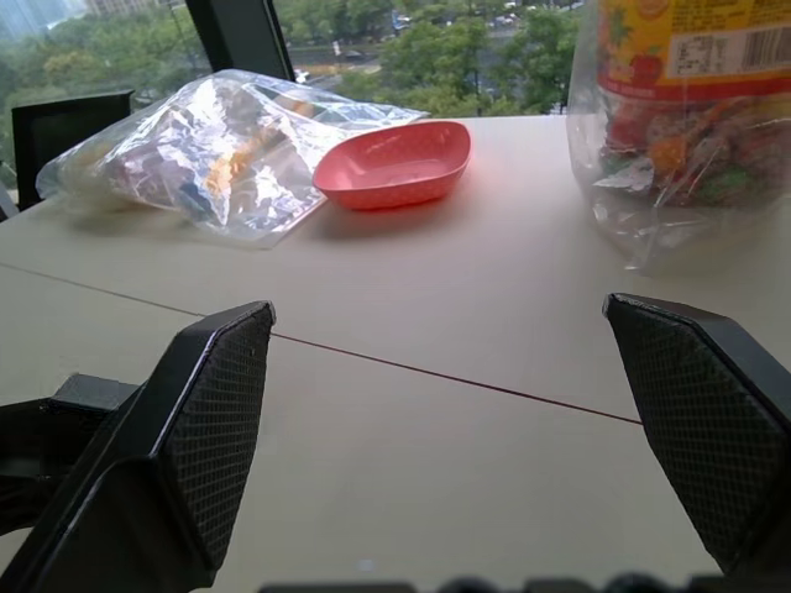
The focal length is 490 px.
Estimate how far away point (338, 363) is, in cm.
30.1
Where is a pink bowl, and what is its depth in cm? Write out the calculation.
Position in the image: (397, 164)
Endpoints: (314, 184), (469, 153)
Size in the image = √((469 - 314)² + (184 - 153)²) = 158 px
Real size ≈ 15.2 cm
Distance from the camera = focal length · real size / size in the image = 490 · 15.2 / 158 = 47.1 cm
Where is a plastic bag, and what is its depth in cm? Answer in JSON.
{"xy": [223, 148], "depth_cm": 54.5}
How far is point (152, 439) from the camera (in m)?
0.058
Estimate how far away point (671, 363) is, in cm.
7.8
